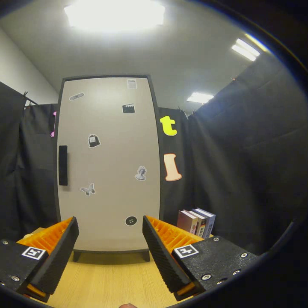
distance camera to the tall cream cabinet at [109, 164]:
0.44 m
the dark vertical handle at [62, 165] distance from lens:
0.38 m
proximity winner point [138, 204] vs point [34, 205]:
Point [138, 204]
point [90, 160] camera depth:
0.42 m
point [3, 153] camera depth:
0.58 m
